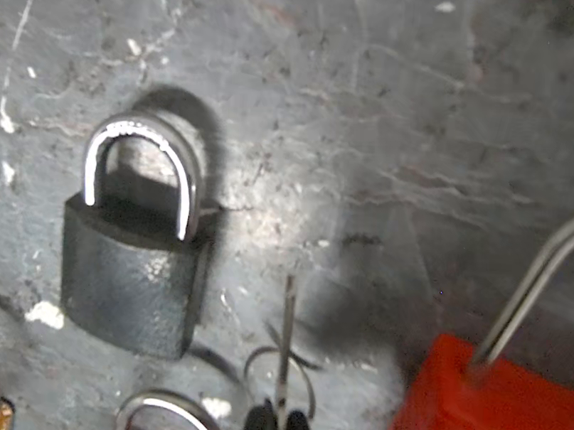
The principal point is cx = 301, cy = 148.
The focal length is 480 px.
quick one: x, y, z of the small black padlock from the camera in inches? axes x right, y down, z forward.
(-1.2, 0.7, 3.9)

